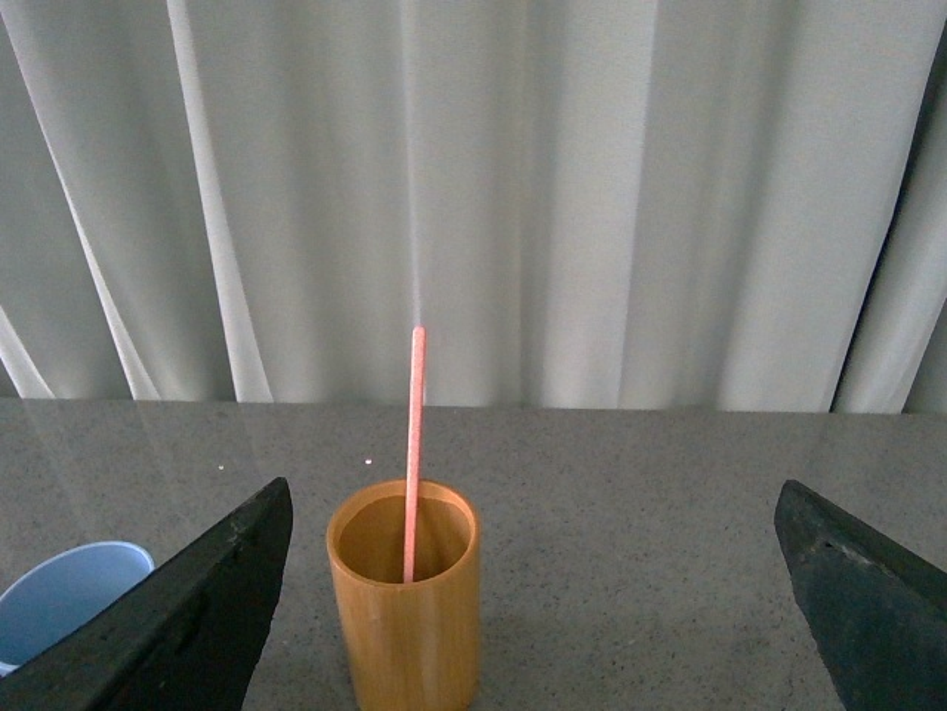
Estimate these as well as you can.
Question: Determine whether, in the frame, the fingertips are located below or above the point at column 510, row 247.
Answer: Below.

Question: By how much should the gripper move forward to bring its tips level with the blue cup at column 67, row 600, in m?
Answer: About 0.145 m.

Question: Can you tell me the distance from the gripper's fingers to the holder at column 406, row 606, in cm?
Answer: About 21.3 cm.

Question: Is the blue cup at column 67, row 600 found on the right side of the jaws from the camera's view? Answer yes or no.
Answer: No.

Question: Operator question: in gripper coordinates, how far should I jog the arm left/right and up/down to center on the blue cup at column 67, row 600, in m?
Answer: Left: 0.242 m / down: 0.216 m.

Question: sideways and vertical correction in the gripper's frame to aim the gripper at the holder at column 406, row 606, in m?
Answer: Left: 0.042 m / down: 0.176 m.

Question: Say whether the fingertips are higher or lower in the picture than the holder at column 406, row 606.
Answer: Higher.

